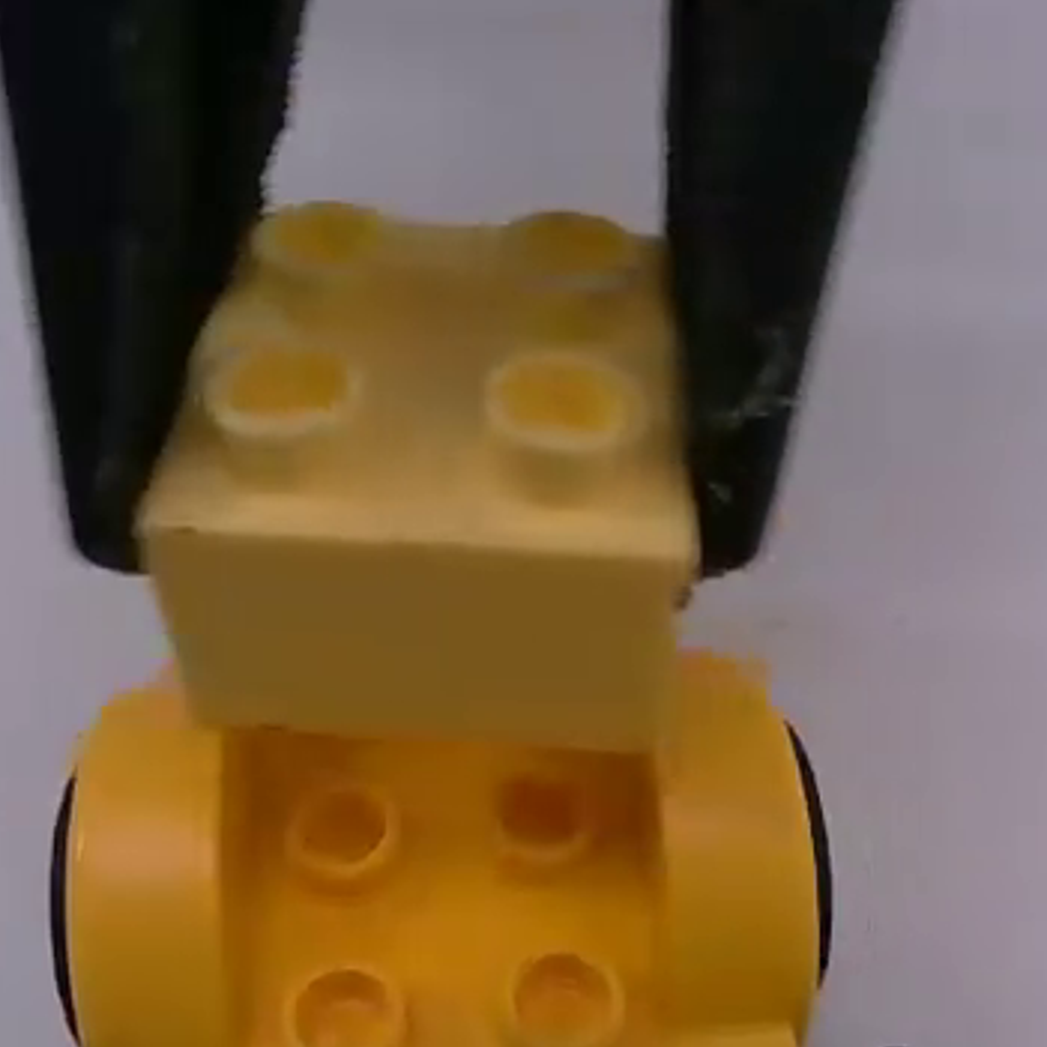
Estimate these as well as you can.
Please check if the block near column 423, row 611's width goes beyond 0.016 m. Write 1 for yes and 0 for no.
1
